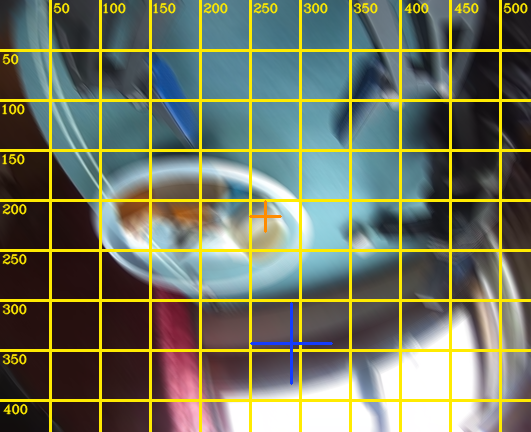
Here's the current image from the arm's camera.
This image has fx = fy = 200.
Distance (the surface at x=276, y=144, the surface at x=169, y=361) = 37.9 centimetres.
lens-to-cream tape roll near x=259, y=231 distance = 19.7 centimetres.
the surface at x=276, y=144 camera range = 16.2 centimetres.
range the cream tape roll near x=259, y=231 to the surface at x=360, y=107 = 14.8 centimetres.
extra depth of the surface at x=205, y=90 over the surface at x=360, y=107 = 4.4 centimetres.
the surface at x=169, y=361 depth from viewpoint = 24.1 centimetres.
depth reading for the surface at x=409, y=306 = 44.0 centimetres.
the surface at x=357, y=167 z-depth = 19.4 centimetres.
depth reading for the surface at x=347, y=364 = 37.0 centimetres.
